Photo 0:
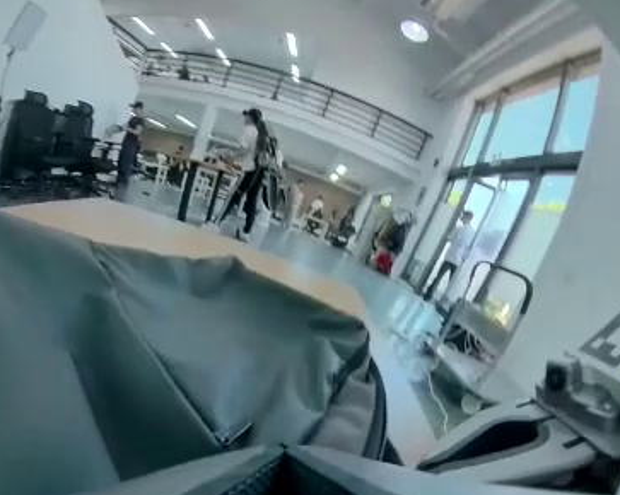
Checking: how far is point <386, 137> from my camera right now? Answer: Looks like 609 cm.
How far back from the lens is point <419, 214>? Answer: The depth is 548 cm.
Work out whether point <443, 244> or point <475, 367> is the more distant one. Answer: point <443, 244>
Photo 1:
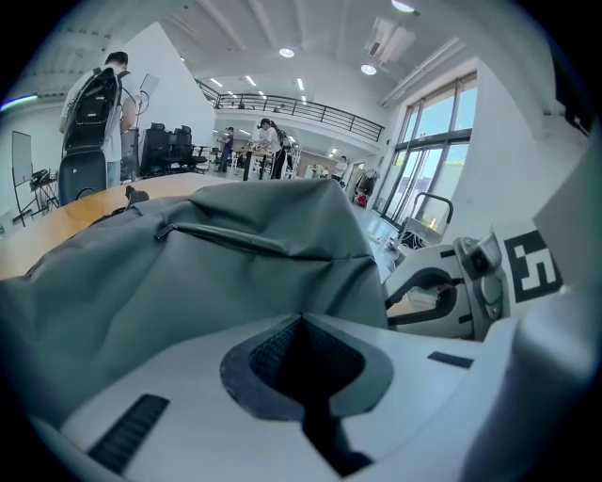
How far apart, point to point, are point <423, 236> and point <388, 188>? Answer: roughly 395 cm
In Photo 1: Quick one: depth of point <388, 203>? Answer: Estimated at 407 cm.
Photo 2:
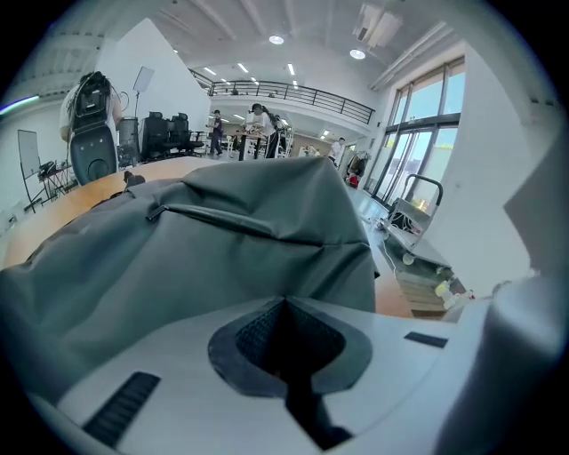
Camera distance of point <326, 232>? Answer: About 14 cm from the camera.
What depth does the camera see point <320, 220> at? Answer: Its depth is about 14 cm.
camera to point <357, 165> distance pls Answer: Roughly 441 cm from the viewpoint.
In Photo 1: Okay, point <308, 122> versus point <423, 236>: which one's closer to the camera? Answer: I'd say point <423, 236>.
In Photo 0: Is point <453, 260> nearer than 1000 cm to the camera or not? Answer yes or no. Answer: yes
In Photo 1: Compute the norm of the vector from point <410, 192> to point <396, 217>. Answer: 81 cm
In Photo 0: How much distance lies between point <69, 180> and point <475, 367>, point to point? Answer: roughly 499 cm
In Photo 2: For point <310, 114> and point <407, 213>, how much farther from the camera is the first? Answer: Close to 315 cm.
